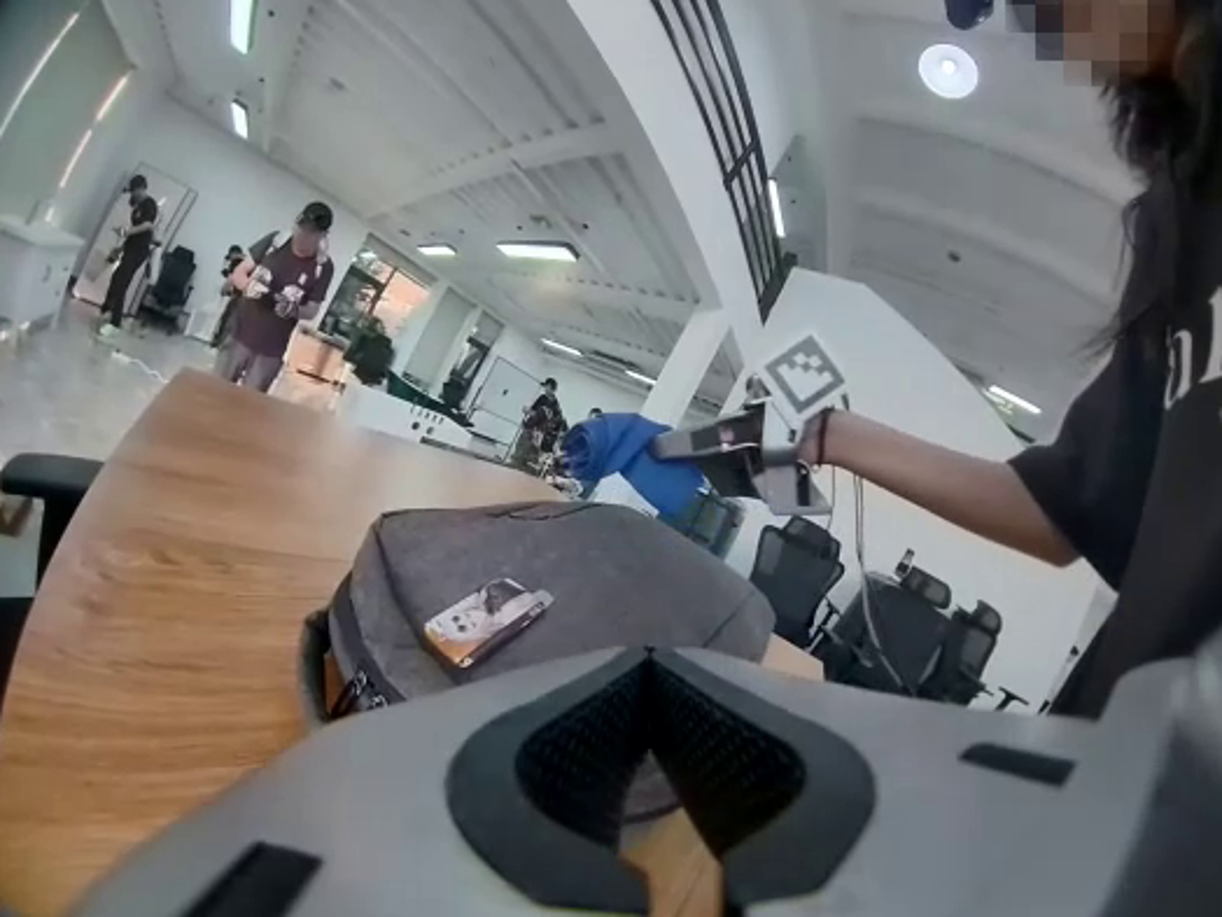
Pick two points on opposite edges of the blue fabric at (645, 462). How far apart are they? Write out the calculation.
True size ≈ 14.4 cm
Edges: (571, 431), (700, 486)
Size in the image = √((700 - 571)² + (486 - 431)²) = 140 px
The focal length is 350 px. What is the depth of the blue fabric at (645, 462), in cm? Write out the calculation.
Depth = focal length × true size / size in the image = 350 × 14.4 / 140 = 36.0 cm
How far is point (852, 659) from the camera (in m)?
1.614
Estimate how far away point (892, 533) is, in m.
2.423
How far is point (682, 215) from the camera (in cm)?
180.7
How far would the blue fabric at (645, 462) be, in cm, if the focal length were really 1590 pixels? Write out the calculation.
Depth = focal length × true size / size in the image = 1590 × 14.4 / 140 = 163.5 cm
